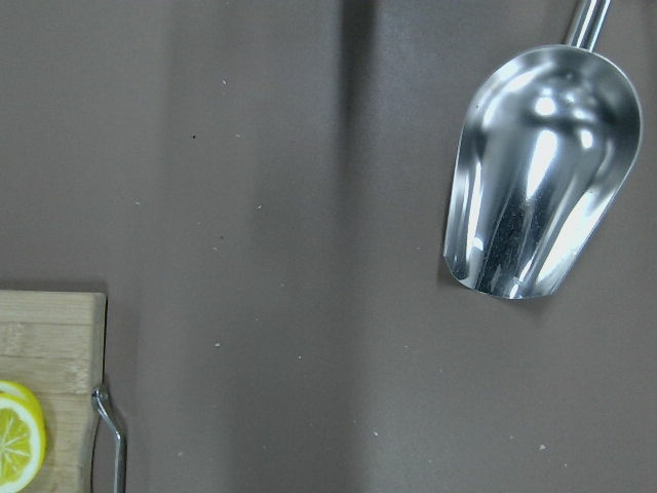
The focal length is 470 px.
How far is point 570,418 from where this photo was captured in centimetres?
29.8

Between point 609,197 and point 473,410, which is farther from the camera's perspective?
point 473,410

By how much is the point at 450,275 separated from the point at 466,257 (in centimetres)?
2.1

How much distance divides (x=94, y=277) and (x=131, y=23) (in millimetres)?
184

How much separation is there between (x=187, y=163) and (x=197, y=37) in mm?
91

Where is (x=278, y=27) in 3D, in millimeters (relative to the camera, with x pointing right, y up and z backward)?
(-36, 152, -331)

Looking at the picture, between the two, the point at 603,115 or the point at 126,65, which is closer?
the point at 603,115

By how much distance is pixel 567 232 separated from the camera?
0.924 feet

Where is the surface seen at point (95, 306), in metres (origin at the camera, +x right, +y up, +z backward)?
(-0.154, -0.041, -0.313)

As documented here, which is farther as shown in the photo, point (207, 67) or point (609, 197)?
point (207, 67)

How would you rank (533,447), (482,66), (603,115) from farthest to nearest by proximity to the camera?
1. (482,66)
2. (533,447)
3. (603,115)

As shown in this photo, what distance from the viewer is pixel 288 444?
310 mm

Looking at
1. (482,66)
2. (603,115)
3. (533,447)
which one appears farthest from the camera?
(482,66)

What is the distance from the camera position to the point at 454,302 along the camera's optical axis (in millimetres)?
308

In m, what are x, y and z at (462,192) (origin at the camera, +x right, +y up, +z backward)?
(0.080, 0.032, -0.288)

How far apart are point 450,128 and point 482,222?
71 millimetres

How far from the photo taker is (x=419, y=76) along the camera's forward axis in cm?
32.1

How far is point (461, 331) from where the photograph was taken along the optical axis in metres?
0.31

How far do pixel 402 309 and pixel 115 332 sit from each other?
7.70 inches

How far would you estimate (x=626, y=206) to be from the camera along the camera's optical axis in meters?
0.30

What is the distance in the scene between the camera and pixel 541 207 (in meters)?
0.28

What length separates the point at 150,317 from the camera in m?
0.32

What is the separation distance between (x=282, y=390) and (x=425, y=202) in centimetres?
15.6
